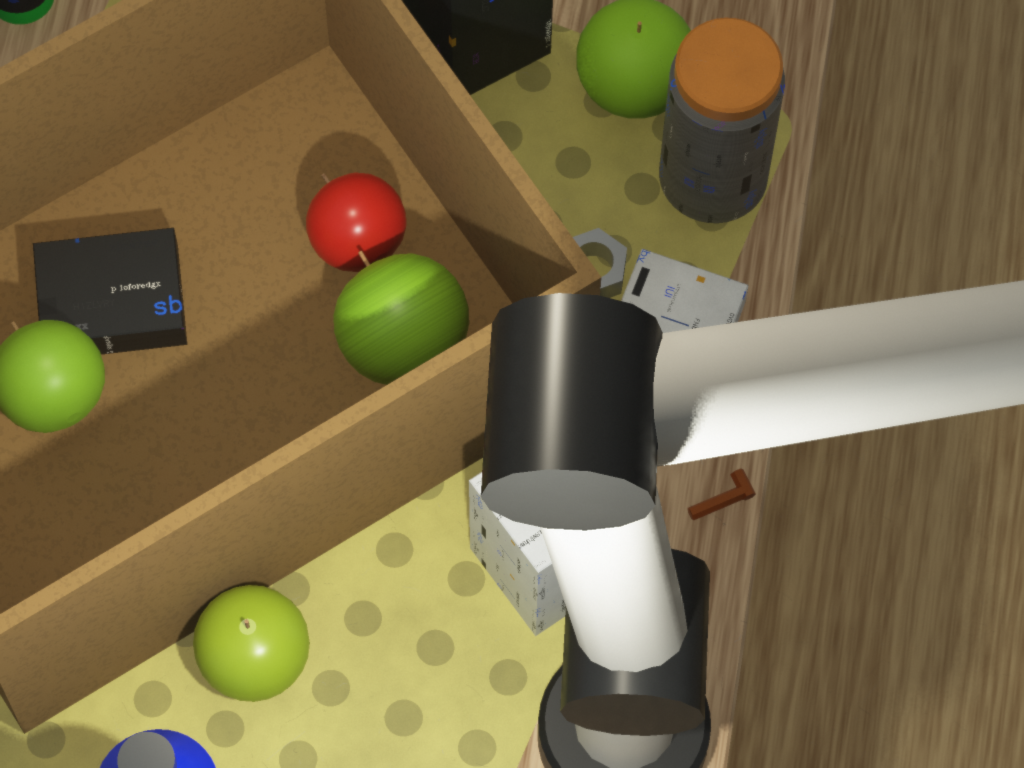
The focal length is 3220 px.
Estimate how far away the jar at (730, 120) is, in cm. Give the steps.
Physical span ~ 6.7 cm
Edge pixels: (665, 114), (777, 126)
Span in the image = sqrt((777 - 665)**2 + (126 - 114)**2) = 113 px
Distance from the camera = focal length * physical span / span in the image = 3220 * 6.7 / 113 = 190.9 cm
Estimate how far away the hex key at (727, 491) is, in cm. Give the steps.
Physical span ~ 4.2 cm
Edge pixels: (688, 511), (749, 481)
Span in the image = sqrt((749 - 688)**2 + (511 - 481)**2) = 68 px
Distance from the camera = focal length * physical span / span in the image = 3220 * 4.2 / 68 = 198.9 cm
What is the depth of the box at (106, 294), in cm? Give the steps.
Physical span ~ 8.8 cm
Edge pixels: (37, 302), (181, 286)
Span in the image = sqrt((181 - 37)**2 + (302 - 286)**2) = 145 px
Distance from the camera = focal length * physical span / span in the image = 3220 * 8.8 / 145 = 195.4 cm
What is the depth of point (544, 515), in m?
1.43
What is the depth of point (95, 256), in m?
1.97
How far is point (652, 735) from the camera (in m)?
1.74
